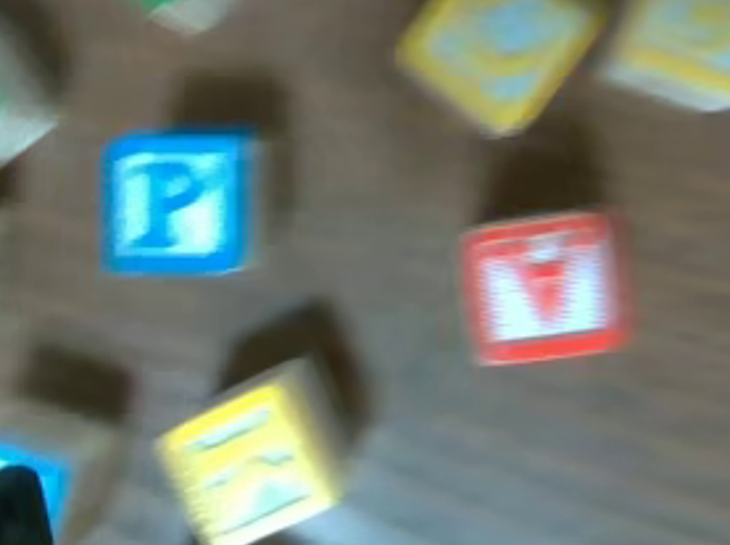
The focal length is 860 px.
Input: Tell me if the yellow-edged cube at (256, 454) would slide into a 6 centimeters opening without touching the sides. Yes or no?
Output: Yes.
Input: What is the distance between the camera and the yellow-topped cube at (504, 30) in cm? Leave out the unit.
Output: 18.1
